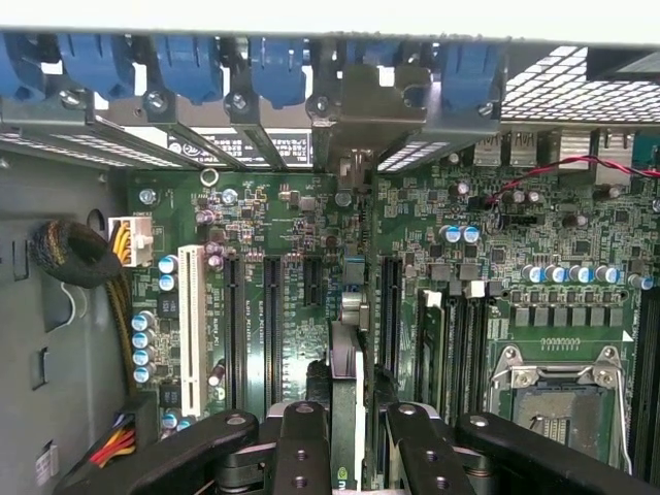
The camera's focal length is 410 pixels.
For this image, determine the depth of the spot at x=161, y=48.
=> Roughly 8.4 cm.
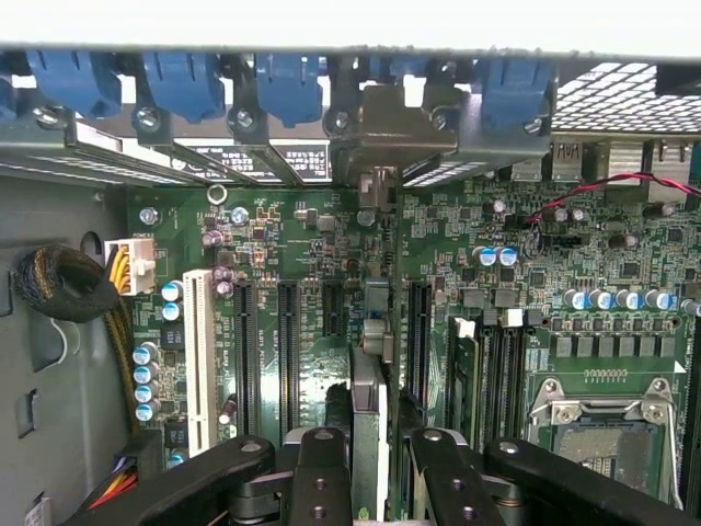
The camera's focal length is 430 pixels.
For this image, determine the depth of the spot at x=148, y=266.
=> Roughly 19.0 cm.
